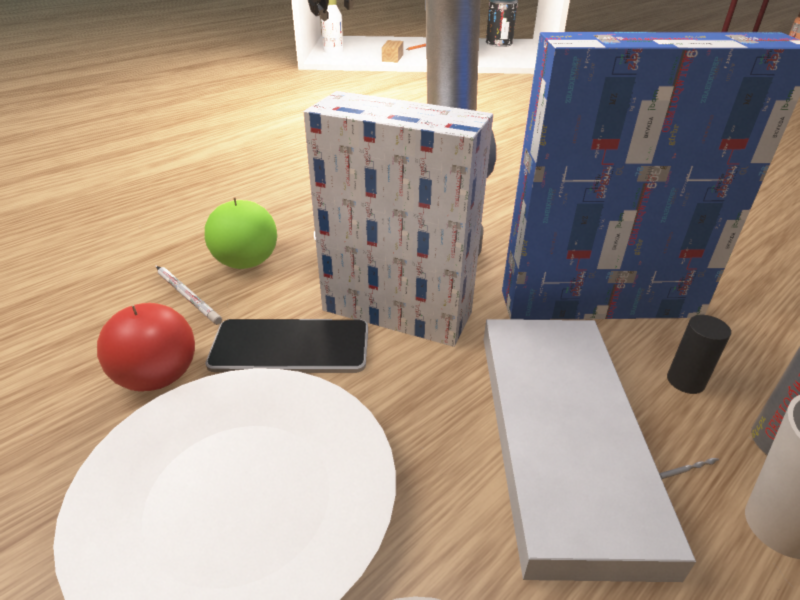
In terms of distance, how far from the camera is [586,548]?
37.3 centimetres

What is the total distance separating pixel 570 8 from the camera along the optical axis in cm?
203.1

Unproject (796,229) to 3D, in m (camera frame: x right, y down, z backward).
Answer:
(0.546, -0.097, -0.771)

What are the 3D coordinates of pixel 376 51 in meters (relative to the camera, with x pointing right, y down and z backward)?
(-0.061, -0.650, -1.466)

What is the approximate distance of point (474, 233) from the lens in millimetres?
530

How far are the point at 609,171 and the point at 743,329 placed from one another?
25.0cm

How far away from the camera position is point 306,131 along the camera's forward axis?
0.495 m

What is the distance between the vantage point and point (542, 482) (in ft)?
1.355

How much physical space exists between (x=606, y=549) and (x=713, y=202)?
13.37 inches

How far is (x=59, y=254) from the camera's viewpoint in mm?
705

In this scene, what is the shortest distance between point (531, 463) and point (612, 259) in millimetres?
243

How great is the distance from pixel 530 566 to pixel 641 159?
0.352 m

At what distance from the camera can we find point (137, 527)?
0.408 m

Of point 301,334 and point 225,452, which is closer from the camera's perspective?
point 225,452

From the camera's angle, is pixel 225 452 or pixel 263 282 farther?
pixel 263 282

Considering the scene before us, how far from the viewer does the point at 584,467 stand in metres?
0.424

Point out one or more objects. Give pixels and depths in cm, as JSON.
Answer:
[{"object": "box", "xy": [578, 460], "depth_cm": 42.9}]

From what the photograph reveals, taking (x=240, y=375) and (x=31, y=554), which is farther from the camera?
(x=240, y=375)
